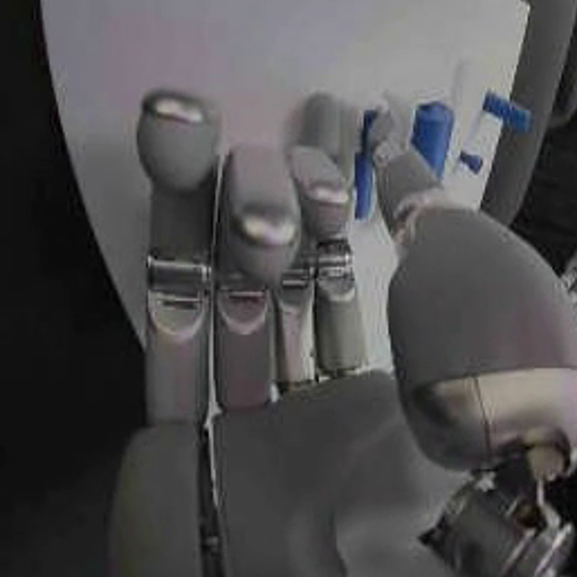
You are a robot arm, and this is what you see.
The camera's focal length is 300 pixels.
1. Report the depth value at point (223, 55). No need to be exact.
0.09 m
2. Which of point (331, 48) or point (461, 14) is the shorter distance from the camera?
point (331, 48)
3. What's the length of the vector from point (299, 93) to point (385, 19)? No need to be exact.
0.06 m
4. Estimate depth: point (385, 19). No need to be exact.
0.11 m
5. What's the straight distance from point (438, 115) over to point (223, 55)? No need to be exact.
0.11 m
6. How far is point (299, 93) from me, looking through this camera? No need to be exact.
0.11 m
